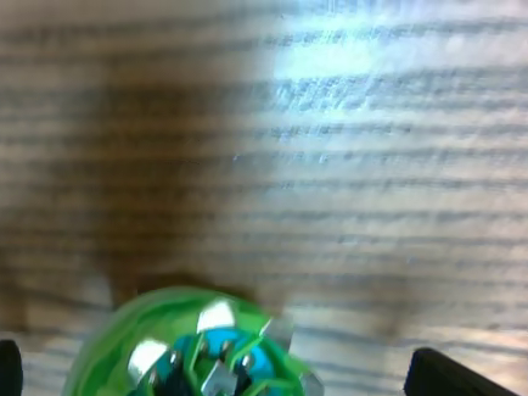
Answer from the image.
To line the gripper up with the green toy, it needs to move 0.5cm left.
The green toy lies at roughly 8.3cm from the camera.
